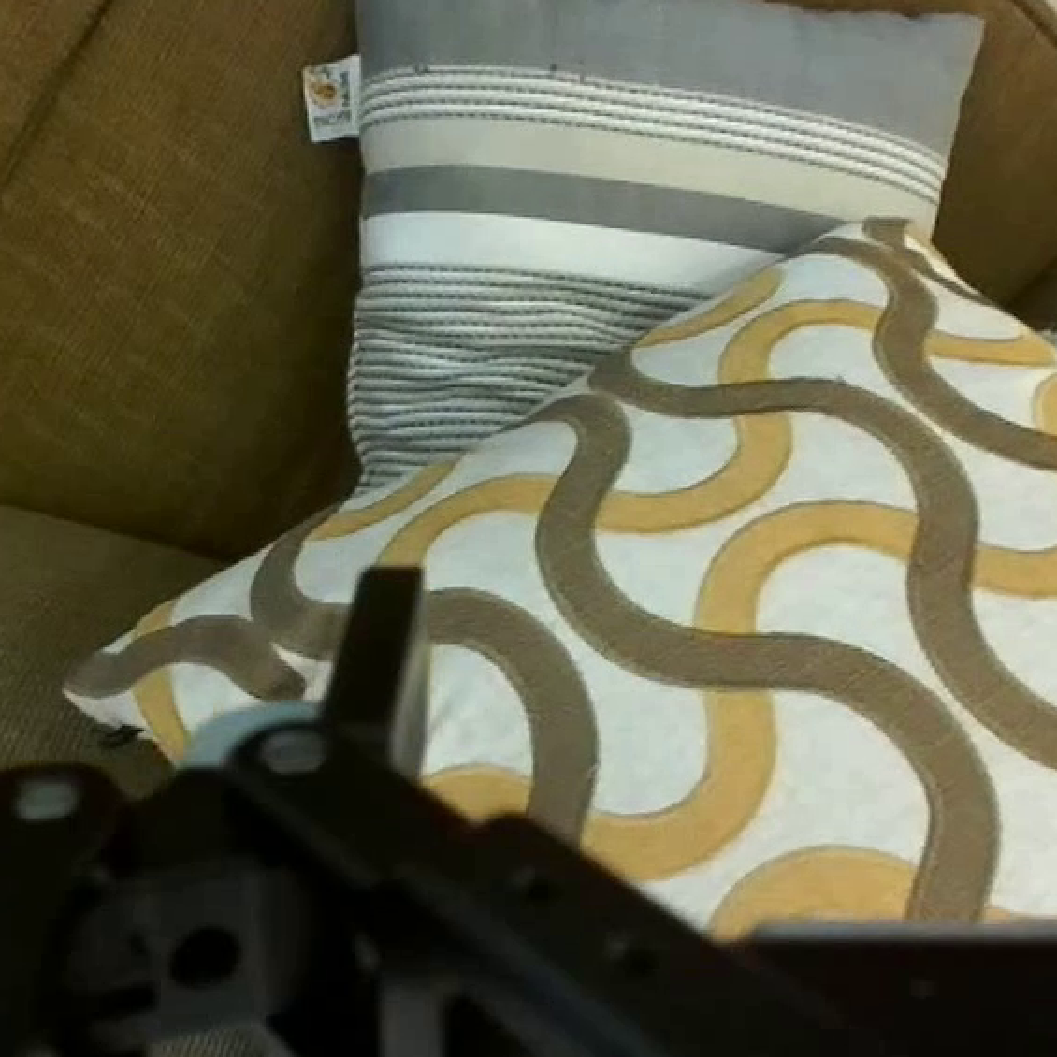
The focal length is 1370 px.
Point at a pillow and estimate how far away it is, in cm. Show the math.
Location: (633, 126)
Edges: (364, 197), (938, 199)
Apparent span = √((938 − 364)² + (199 − 197)²) = 574 px
True span ≈ 31.5 cm
Depth = focal length × true span ÷ apparent span = 1370 × 31.5 ÷ 574 = 75.2 cm
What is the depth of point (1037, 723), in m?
0.44
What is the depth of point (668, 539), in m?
0.49
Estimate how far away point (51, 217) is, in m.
0.74
